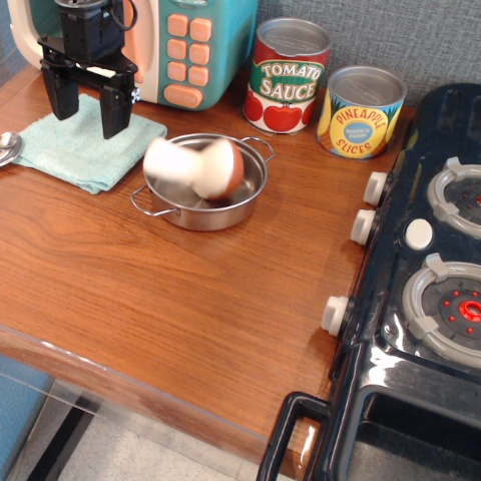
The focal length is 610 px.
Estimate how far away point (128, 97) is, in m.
0.487
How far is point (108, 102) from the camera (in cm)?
49.0
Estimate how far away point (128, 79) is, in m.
0.480
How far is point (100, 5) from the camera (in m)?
0.459
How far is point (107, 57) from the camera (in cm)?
48.9
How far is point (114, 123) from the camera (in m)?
0.502
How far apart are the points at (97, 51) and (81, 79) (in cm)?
3.3
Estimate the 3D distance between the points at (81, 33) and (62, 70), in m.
0.054
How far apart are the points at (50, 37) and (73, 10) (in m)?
0.072
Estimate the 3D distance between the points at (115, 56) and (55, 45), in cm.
5.6
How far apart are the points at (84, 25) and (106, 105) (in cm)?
6.3
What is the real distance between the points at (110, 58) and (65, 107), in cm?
7.7
